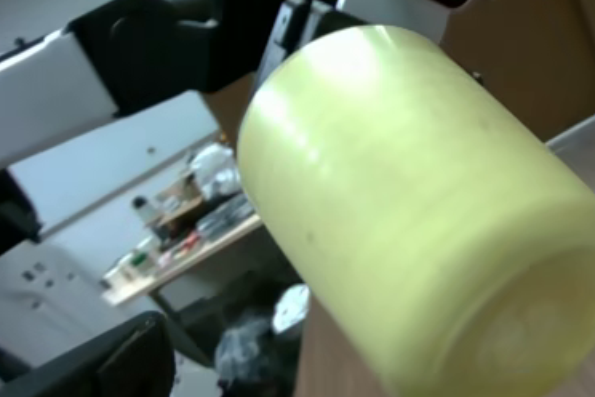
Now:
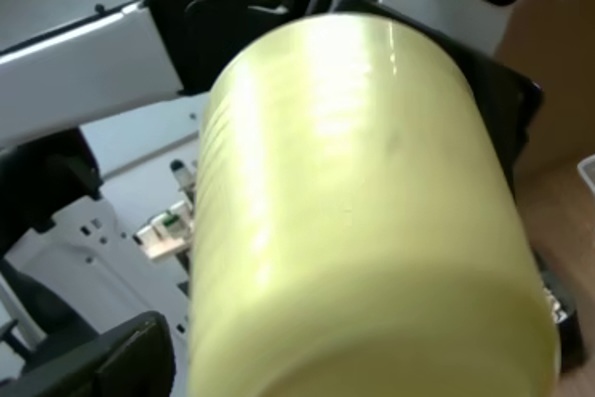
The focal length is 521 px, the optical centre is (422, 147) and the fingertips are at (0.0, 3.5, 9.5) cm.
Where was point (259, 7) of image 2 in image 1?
[189, 21]
